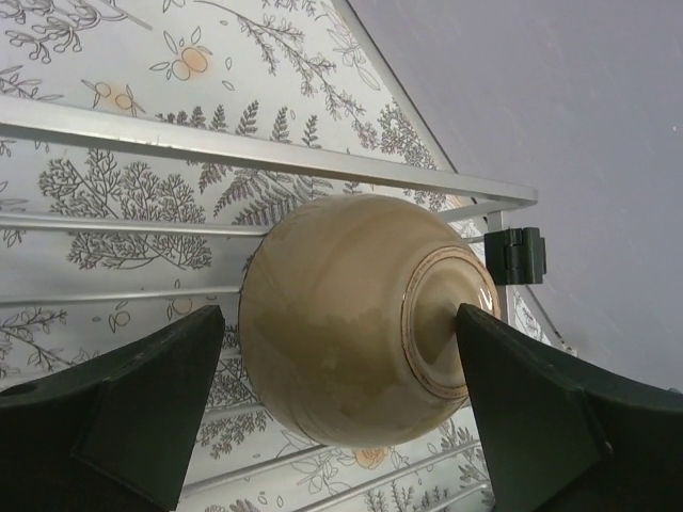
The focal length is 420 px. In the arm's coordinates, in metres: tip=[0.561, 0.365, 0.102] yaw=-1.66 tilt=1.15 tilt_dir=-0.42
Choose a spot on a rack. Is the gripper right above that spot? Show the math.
Rack: pixel (25, 117)
Where the gripper would land: (338, 314)
Error right in the image ≈ -0.094 m
Error up in the image ≈ 0.037 m
Image right, in the arm's axes = (cos(yaw), sin(yaw)) = (cos(-1.66), sin(-1.66)) = (-0.089, -0.996)
Image up, in the arm's axes = (-sin(yaw), cos(yaw)) = (0.996, -0.089)
Move = error right × image right + error up × image up = -0.094 × (-0.089, -0.996) + 0.037 × (0.996, -0.089) = (0.045, 0.090) m
Target = tip + move = (0.561, 0.365) + (0.045, 0.090) = (0.606, 0.455) m
Length of the move = √(0.045² + 0.090²) = 0.101 m
Lined up (within 0.02 m)? 0.101 ≥ 0.02, so no
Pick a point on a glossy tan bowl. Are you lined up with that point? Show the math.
Glossy tan bowl: pixel (356, 283)
Where the gripper would land: (338, 314)
Error right in the image ≈ -0.004 m
Error up in the image ≈ 0.009 m
Image right, in the arm's axes = (cos(yaw), sin(yaw)) = (cos(-1.66), sin(-1.66)) = (-0.089, -0.996)
Image up, in the arm's axes = (-sin(yaw), cos(yaw)) = (0.996, -0.089)
Move = error right × image right + error up × image up = -0.004 × (-0.089, -0.996) + 0.009 × (0.996, -0.089) = (0.009, 0.003) m
Target = tip + move = (0.561, 0.365) + (0.009, 0.003) = (0.570, 0.368) m
Length of the move = √(0.009² + 0.003²) = 0.009 m
Lined up (within 0.02 m)? 0.009 < 0.02, so yes
